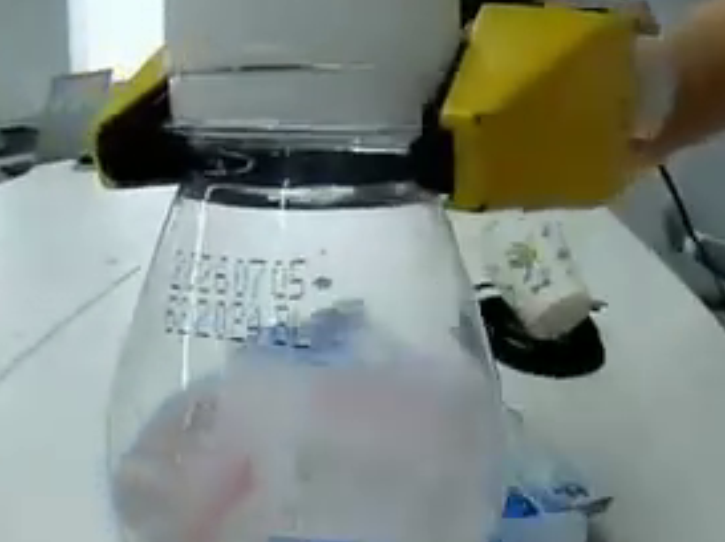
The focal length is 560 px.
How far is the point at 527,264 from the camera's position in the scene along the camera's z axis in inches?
15.21

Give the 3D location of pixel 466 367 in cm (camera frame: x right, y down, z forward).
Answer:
(1.2, 1.1, 6.5)

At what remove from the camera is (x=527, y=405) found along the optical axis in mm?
322

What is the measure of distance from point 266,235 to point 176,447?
26 millimetres

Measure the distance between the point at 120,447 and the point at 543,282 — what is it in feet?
1.150

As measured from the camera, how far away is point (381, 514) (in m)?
0.059

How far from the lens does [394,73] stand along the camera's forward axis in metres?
0.057

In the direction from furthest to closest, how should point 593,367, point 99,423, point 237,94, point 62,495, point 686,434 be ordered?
point 593,367 > point 686,434 > point 99,423 > point 62,495 > point 237,94

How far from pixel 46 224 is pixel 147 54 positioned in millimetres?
2198

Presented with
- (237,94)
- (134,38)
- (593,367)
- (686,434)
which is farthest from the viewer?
(134,38)

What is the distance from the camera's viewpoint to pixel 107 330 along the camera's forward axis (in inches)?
15.02

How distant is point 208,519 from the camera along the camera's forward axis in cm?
5.7

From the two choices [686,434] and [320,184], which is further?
[686,434]

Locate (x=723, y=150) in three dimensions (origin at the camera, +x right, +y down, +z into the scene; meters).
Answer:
(1.402, -0.536, 1.828)

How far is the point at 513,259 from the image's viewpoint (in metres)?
0.394

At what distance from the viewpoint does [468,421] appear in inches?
2.50

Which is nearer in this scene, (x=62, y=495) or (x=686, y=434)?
(x=62, y=495)

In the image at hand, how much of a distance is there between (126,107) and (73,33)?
9.941 feet

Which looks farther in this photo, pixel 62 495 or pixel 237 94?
pixel 62 495

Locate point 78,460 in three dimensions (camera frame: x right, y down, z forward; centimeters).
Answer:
(-14.3, 9.3, 24.6)

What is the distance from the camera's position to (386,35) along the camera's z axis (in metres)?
0.055

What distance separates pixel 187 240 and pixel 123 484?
32mm

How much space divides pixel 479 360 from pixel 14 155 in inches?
105.82
